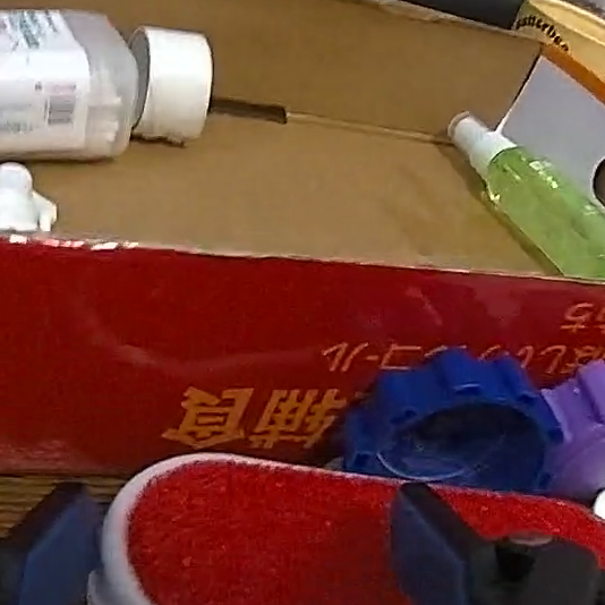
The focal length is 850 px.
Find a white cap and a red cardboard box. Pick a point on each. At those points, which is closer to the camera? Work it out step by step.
White cap: pixel (172, 61), depth ≈ 32.2 cm
Red cardboard box: pixel (216, 291), depth ≈ 16.6 cm
Depths: 16.6 < 32.2
Closer: red cardboard box
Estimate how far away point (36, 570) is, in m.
0.105
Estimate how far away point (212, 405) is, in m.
0.187
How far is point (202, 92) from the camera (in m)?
0.328
